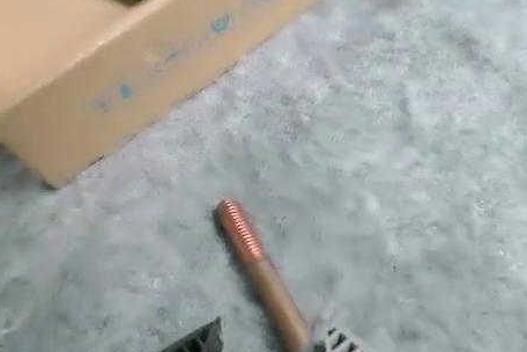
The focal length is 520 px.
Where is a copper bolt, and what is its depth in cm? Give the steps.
Position in the image: (261, 277)
Edge pixels: (223, 200), (302, 348)
Size in pixels = √((302 - 223)² + (348 - 200)²) = 168 px
True size ≈ 6.4 cm
Distance = focal length · true size / size in pixels = 520 · 6.4 / 168 = 19.8 cm
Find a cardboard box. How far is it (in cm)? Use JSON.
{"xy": [113, 80], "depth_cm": 19.0}
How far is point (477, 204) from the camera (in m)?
0.190
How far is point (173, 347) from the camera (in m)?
0.114
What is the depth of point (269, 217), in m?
0.200
